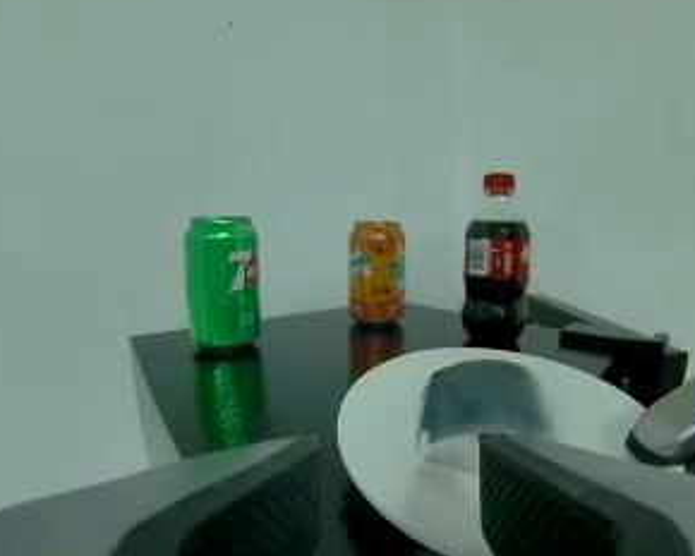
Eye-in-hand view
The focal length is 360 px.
(1) Please tell me the depth of the plate at (411,437) as seen from the camera.
1. 22.6 in
2. 5.7 in
3. 9.0 in
4. 14.3 in
Solution: 2. 5.7 in
(2) What is the depth value of the spot at pixel (106,382)?
1. 7.1 in
2. 13.5 in
3. 3.7 in
Solution: 2. 13.5 in
(3) What's the 3D distance the spot at pixel (243,475) to the plate at (411,437)?
1. 3.6 in
2. 8.0 in
3. 1.6 in
Solution: 1. 3.6 in
(4) Check whether the distance from the camera to the spot at pixel (506,250) is below 5.7 in.
1. No
2. Yes
Solution: 1. No
(5) Estimate depth: the spot at pixel (149,34).
1. 28.2 in
2. 13.4 in
Solution: 2. 13.4 in
